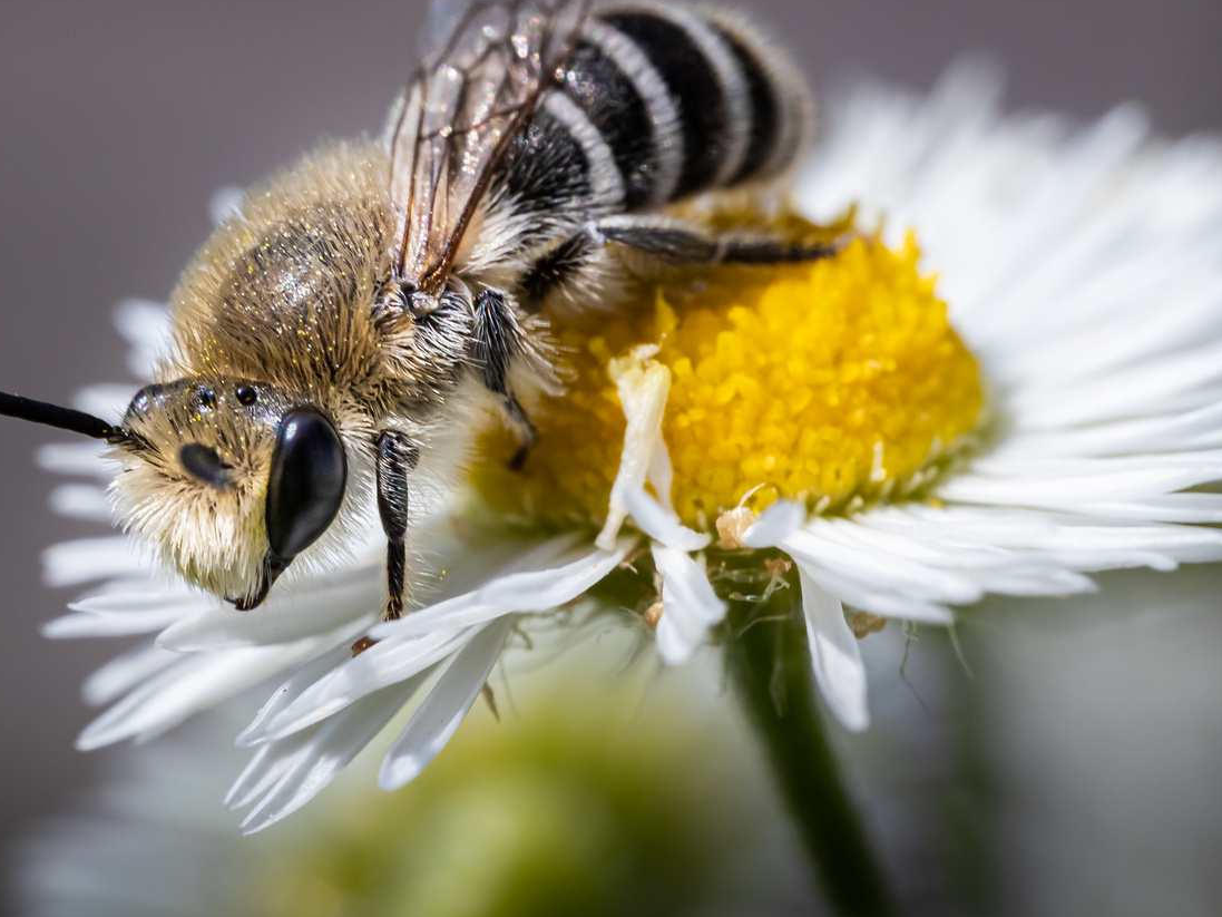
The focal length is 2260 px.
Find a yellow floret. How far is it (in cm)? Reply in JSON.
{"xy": [759, 393], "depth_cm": 3.0}
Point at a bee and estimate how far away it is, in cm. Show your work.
Pixel: (437, 269)
Edges: (134, 514), (748, 23)
Size in the image = √((748 - 134)² + (514 - 23)²) = 786 px
Real size ≈ 1.0 cm
Distance = focal length · real size / size in the image = 2260 · 1.0 / 786 = 2.9 cm
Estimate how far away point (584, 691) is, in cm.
4.1
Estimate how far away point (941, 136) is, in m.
0.042
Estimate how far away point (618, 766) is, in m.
0.040
